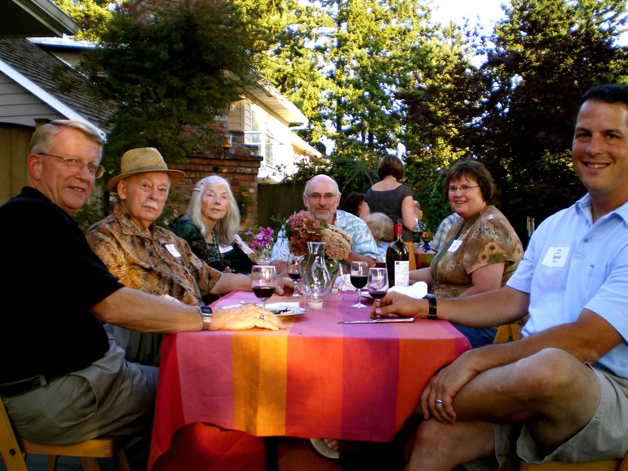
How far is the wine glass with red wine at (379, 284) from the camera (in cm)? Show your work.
Endpoints: (377, 267), (377, 302)
Real span ≈ 15.7 cm
Span in the image = 302 − 267 = 35 px
Focal length ≈ 510 px
Distance from the camera = focal length × real span ÷ span in the image = 510 × 15.7 ÷ 35 = 228.8 cm
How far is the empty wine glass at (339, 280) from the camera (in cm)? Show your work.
Endpoints: (342, 266), (331, 293)
Real span ≈ 17.8 cm
Span in the image = √((342 − 331)² + (293 − 266)²) = 29 px
Distance from the camera = focal length × real span ÷ span in the image = 510 × 17.8 ÷ 29 = 313.0 cm
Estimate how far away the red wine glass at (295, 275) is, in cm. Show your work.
Endpoints: (295, 255), (293, 296)
Real span ≈ 23.5 cm
Span in the image = √((295 − 293)² + (296 − 255)²) = 41 px
Distance from the camera = focal length × real span ÷ span in the image = 510 × 23.5 ÷ 41 = 292.3 cm
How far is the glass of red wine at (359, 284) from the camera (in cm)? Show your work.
Endpoints: (360, 261), (357, 308)
Real span ≈ 22.5 cm
Span in the image = √((360 − 357)² + (308 − 261)²) = 47 px
Distance from the camera = focal length × real span ÷ span in the image = 510 × 22.5 ÷ 47 = 244.1 cm
